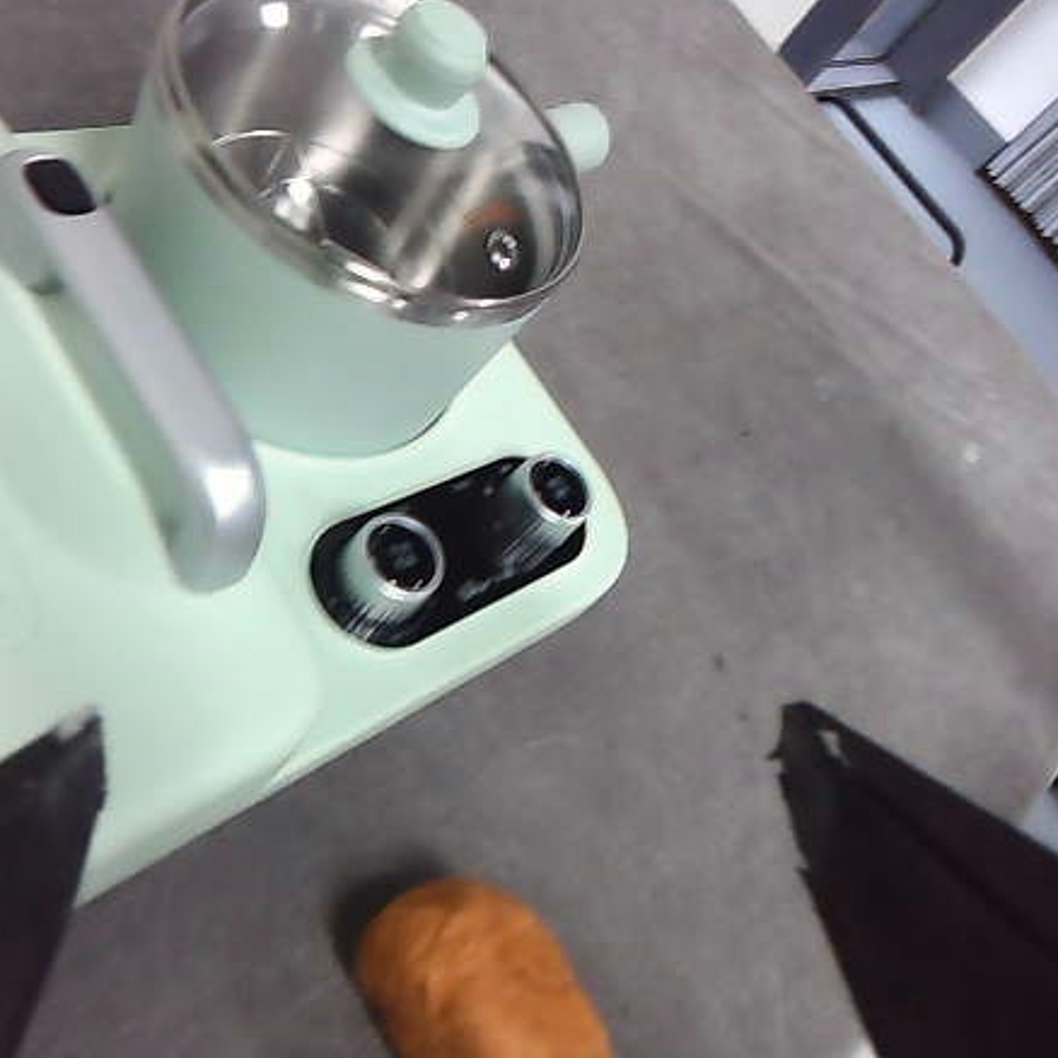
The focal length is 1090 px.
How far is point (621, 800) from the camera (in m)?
0.457
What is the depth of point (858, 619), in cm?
59.6
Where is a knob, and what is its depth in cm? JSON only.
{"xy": [390, 561], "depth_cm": 36.6}
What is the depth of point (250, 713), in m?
0.299
